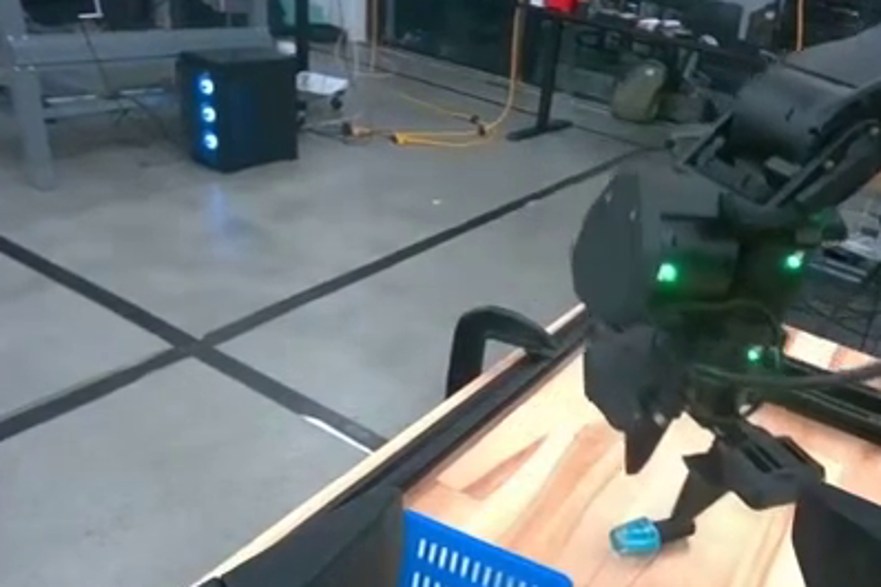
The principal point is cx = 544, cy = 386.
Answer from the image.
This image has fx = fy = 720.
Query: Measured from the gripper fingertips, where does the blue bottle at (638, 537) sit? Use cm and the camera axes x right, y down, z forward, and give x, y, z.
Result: (5.7, 8.7, 39.6)
